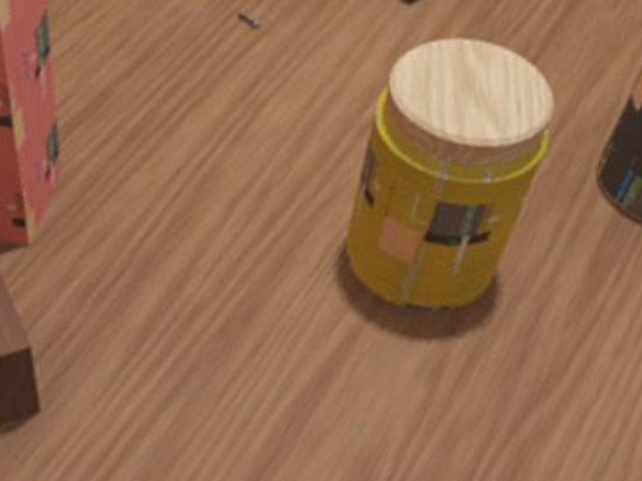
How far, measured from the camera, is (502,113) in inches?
18.14

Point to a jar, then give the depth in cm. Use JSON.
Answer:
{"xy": [446, 172], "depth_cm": 45.9}

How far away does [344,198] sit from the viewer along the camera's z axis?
1.894ft

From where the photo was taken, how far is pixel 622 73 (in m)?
0.683

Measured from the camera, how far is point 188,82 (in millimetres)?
629

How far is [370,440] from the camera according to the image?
1.549 feet

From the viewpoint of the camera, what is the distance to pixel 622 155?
0.583 m

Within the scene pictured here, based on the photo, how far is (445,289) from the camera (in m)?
0.511

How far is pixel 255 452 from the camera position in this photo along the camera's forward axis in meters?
0.459
